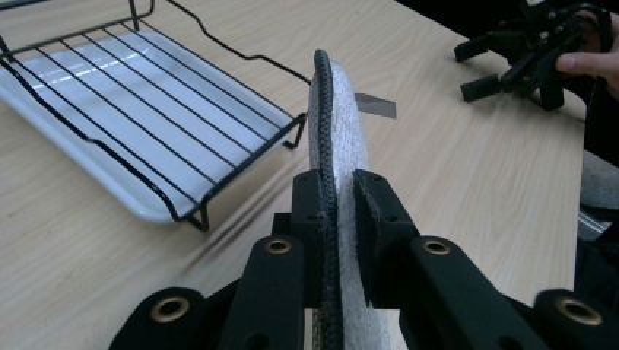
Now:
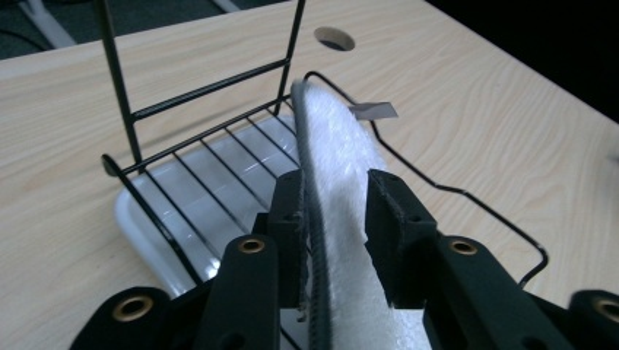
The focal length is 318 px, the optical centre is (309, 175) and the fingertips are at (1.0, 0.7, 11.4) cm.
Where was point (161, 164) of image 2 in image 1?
[27, 55]
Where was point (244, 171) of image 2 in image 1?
[107, 65]
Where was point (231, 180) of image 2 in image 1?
[95, 71]
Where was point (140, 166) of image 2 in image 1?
[8, 55]
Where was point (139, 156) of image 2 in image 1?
[6, 48]
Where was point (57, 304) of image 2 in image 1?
out of view
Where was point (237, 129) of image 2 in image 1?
[97, 37]
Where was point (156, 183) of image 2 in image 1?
[25, 66]
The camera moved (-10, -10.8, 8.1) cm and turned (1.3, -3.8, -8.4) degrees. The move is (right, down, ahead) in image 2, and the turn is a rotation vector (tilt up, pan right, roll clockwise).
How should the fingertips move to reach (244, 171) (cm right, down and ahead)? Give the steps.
Same point in image 1: (107, 65)
Lens distortion: small
Corrected for the turn = (107, 65) rotated by (-1.3, 3.8, 8.4) degrees = (153, 51)
Disparity in y = 51 - 171 = -120 px
Pixels from centre = 51 - 175 = -124 px
Depth = (focal length × move down - pixels from centre × move ahead) / disparity = (318 × (-10.8) - (-124) × 8.1) / (-120) = (-3434.4 - (-1004.4)) / (-120) = -2430 / (-120) = 20.2 cm
Right of the camera = (x - centre x) × depth / focal length = (244 - 309) × 20.2 / 318 = -4.1 cm
Down from the camera = (y - centre y) × depth / focal length = (171 - 175) × 20.2 / 318 = -0.3 cm
Offset = (right, down, depth) - fingertips = (-4.1, -0.3, 20.2) - (1.0, 0.7, 11.4) = (-5.1, -1.0, 8.8) cm
If I closed now, would that point be between the fingertips? no
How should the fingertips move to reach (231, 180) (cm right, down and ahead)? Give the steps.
Same point in image 1: (95, 71)
Lens distortion: small
Corrected for the turn = (95, 71) rotated by (-1.3, 3.8, 8.4) degrees = (142, 56)
Disparity in y = 56 - 180 = -124 px
Pixels from centre = 56 - 175 = -119 px
Depth = (focal length × move down - pixels from centre × move ahead) / disparity = (318 × (-10.8) - (-119) × 8.1) / (-124) = (-3434.4 - (-963.9)) / (-124) = -2470.5 / (-124) = 19.9 cm
Right of the camera = (x - centre x) × depth / focal length = (231 - 309) × 19.9 / 318 = -4.9 cm
Down from the camera = (y - centre y) × depth / focal length = (180 - 175) × 19.9 / 318 = 0.3 cm
Offset = (right, down, depth) - fingertips = (-4.9, 0.3, 19.9) - (1.0, 0.7, 11.4) = (-5.9, -0.4, 8.5) cm
If I closed now, would that point be between the fingertips? no
